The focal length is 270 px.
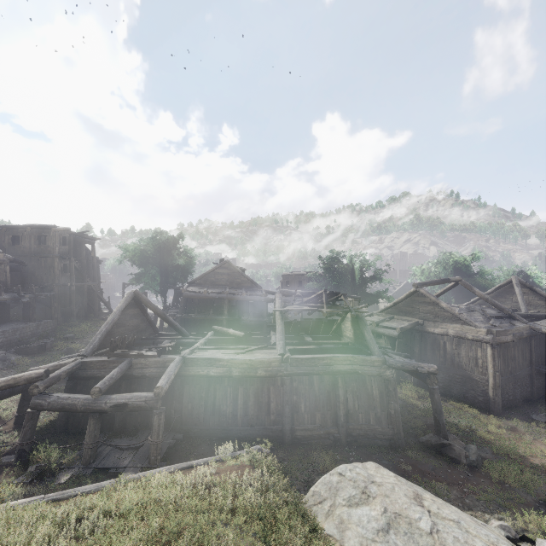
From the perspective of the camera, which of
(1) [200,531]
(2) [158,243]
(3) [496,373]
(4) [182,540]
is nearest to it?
(4) [182,540]

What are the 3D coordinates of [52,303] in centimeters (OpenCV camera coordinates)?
(-1978, 272, 2448)

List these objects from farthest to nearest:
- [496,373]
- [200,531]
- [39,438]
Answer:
1. [496,373]
2. [39,438]
3. [200,531]

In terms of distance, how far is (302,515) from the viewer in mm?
4602

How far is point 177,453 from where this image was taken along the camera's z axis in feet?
34.9

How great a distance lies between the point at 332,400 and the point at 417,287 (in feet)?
41.1

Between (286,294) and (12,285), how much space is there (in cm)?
2721

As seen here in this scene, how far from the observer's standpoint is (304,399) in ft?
39.8

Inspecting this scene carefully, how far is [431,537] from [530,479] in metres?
7.36

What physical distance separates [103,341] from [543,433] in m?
23.1

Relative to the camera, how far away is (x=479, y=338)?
55.8 feet

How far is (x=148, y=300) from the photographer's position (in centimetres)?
1753

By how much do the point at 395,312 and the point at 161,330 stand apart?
23712mm

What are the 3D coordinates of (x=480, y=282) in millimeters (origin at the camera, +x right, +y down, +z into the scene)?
(27251, 1287, 35812)

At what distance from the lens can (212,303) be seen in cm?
3097

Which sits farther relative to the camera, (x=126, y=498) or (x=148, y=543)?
(x=126, y=498)

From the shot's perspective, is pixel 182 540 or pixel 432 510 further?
pixel 432 510

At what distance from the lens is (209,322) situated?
101 ft

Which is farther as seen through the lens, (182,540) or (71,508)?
(71,508)

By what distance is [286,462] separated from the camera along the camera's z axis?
10.4 metres

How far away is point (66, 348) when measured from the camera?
20875 mm

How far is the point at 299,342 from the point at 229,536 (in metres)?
13.3

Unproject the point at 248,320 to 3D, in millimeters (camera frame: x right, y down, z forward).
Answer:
(-2601, 5065, 29203)
